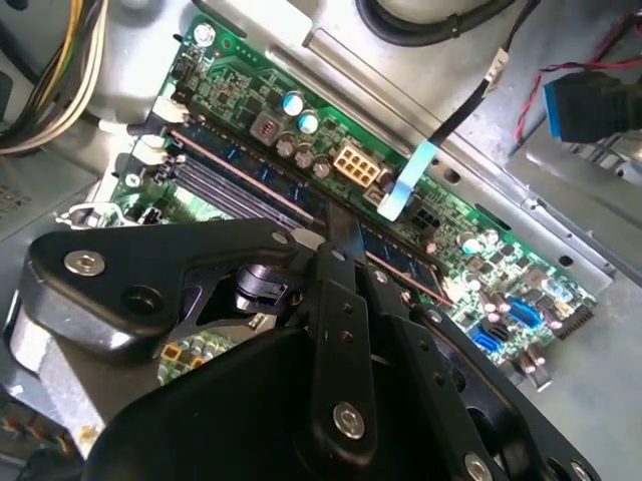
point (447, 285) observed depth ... 0.190 m
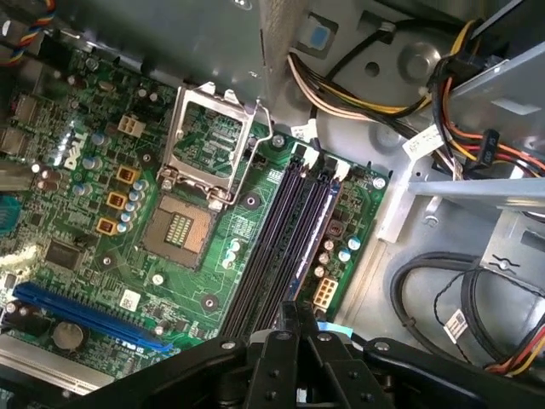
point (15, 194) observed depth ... 0.222 m
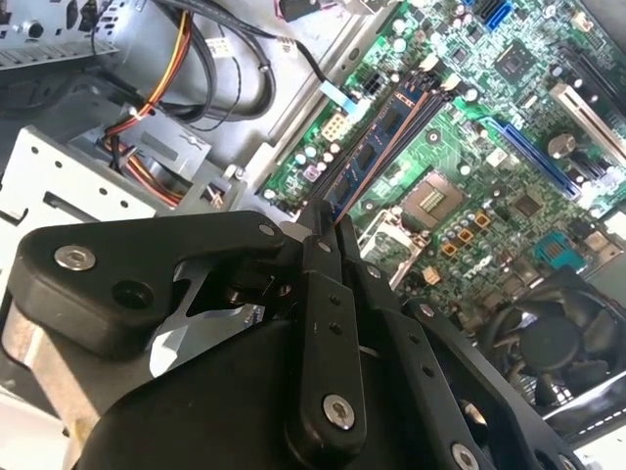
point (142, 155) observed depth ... 0.310 m
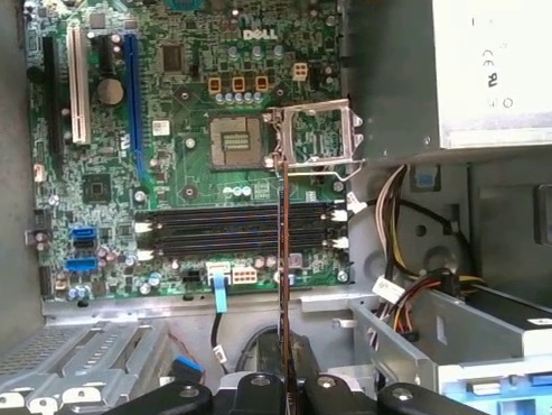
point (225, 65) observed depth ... 0.346 m
